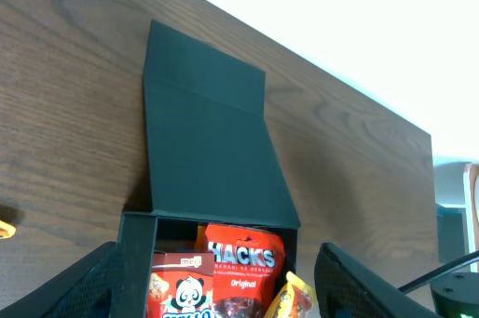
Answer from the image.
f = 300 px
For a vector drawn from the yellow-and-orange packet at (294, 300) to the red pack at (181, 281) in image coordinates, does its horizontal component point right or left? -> Left.
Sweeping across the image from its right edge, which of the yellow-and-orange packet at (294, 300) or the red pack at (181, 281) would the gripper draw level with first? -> The yellow-and-orange packet.
